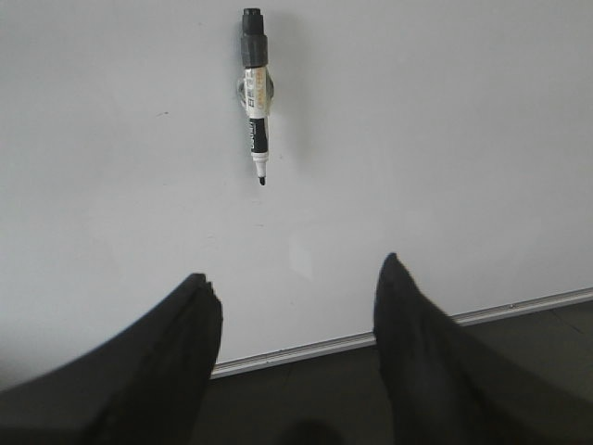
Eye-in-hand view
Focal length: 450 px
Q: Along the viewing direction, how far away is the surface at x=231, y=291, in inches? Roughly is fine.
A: About 18in.
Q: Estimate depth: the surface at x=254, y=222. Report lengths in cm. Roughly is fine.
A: 43cm or so.
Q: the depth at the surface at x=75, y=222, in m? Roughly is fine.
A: About 0.40m from the camera.
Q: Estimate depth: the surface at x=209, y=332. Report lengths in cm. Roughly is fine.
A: 11cm, roughly.
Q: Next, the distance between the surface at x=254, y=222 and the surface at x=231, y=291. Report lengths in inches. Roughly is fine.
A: Somewhere around 3in.
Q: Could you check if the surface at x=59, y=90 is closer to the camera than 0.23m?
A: Nope.
